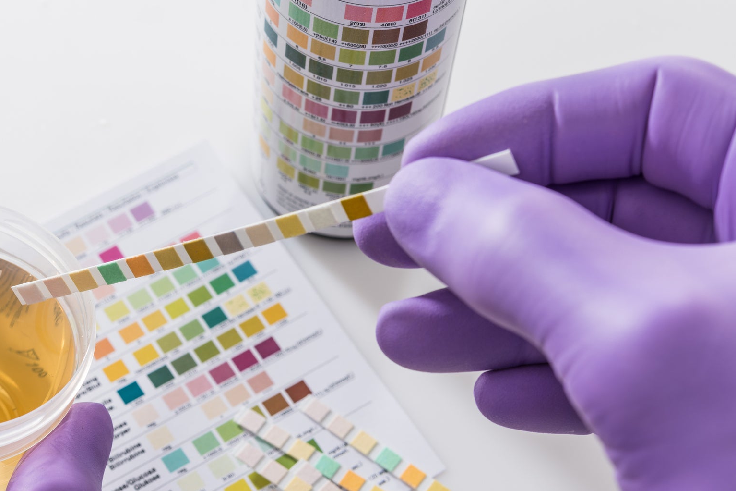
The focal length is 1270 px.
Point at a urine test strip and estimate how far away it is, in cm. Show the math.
Position in the image: (227, 241)
Opposite edges: (19, 300), (514, 162)
Size in the image = sqrt((514 - 19)**2 + (300 - 162)**2) = 514 px
Real size ~ 11.0 cm
Depth = focal length * real size / size in the image = 1270 * 11.0 / 514 = 27.2 cm
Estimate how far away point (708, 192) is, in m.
0.278
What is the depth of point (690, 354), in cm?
23.9
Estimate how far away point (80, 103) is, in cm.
38.3
